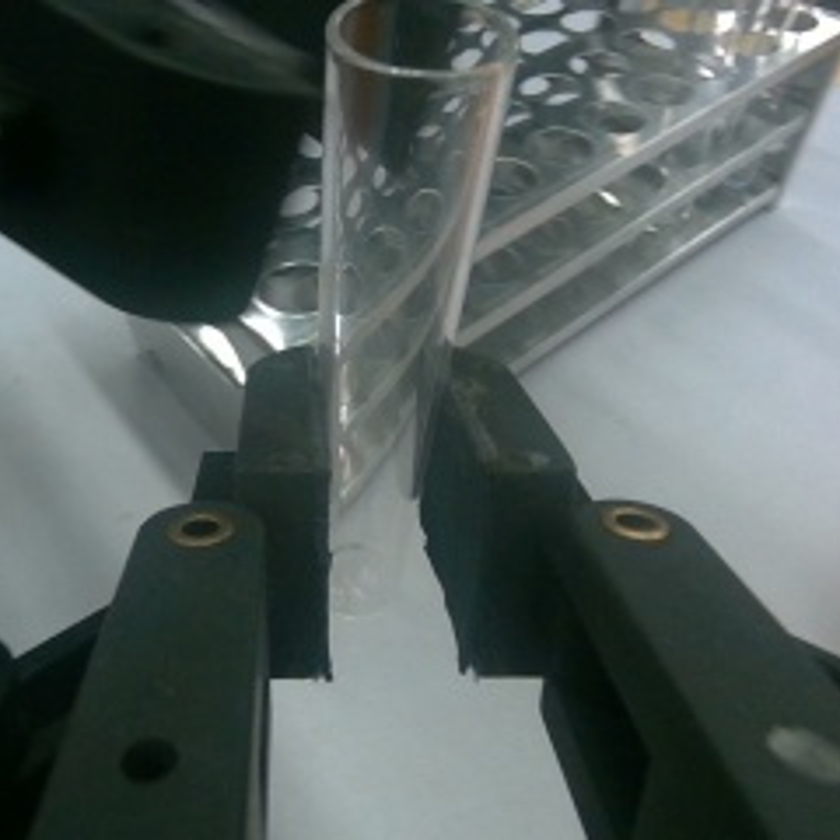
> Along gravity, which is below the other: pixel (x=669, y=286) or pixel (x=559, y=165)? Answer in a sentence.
Pixel (x=669, y=286) is lower.
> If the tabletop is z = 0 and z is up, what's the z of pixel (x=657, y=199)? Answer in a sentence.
Its height is 4.3cm.
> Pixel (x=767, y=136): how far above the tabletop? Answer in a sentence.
It's 4.1cm up.
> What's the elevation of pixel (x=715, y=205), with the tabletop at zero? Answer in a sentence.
It's 1.8cm up.
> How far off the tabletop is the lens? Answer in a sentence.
It's 19.2cm up.
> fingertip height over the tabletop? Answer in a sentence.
I'd estimate 10.2cm.
